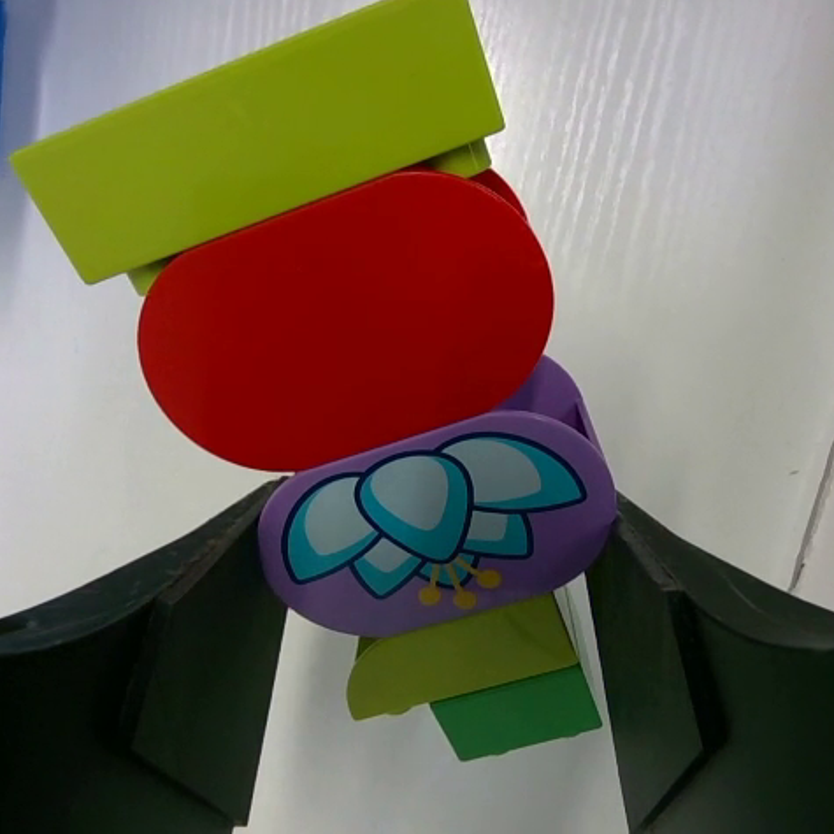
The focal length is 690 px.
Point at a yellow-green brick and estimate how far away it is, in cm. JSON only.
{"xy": [380, 88], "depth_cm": 8.6}
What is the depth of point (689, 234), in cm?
21.6
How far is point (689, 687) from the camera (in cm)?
7.8
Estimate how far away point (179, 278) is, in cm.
9.5
